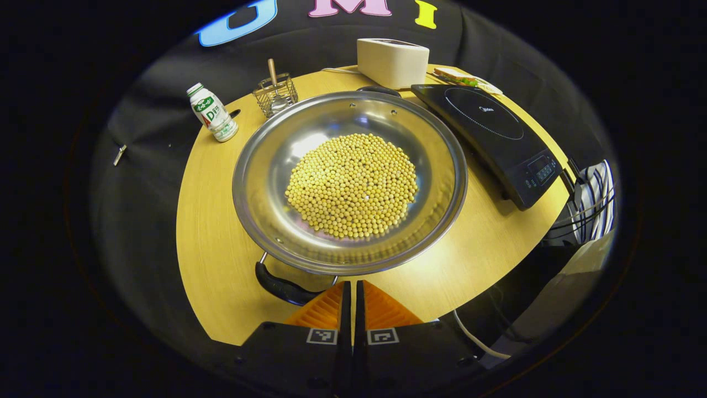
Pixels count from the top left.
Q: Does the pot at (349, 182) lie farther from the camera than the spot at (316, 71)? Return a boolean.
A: false
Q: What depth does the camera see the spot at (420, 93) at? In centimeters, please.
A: 28.1 centimetres
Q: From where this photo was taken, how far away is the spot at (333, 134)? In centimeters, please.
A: 26.5 centimetres
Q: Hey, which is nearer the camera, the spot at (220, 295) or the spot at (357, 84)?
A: the spot at (220, 295)
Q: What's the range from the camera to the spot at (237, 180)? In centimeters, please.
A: 18.6 centimetres
